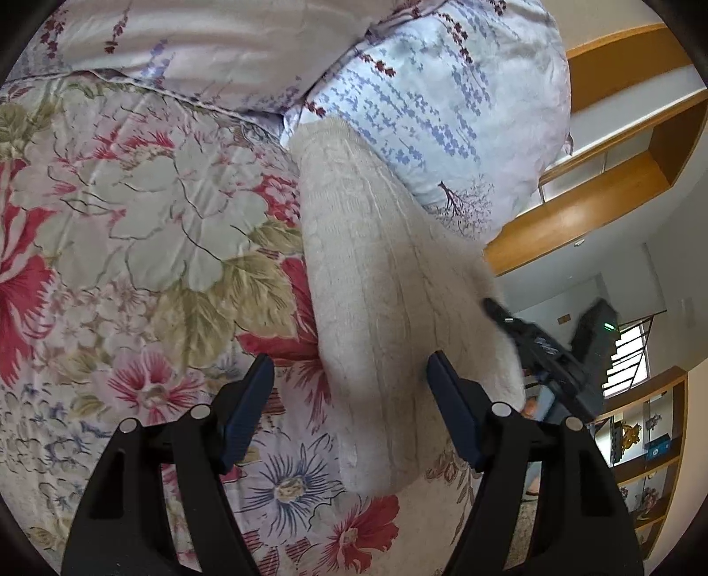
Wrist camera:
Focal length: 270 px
Depth of the floral bedspread seen at <132, 221> from the viewer (m)? Reply in plain English. Somewhere near 0.094 m.
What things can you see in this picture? I can see a cream cable-knit item, floral bedding, pillows, wooden shelves, a window, a black device on the right and the gripper's dark fingers.
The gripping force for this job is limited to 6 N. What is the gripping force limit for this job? The gripping force limit is 6 N.
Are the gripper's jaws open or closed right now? The gripper is open.
Who is nearer to the camera, the spot at pixel <325, 271> or the spot at pixel <511, 148>? Reply in plain English. It's the spot at pixel <325, 271>.
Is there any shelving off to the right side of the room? Yes, there is.
Kindly provide the distance between the spot at pixel <151, 179> and the floral bedspread seen at <132, 221>. Give it in m. Reply in plain English. About 0.029 m, straight-line.
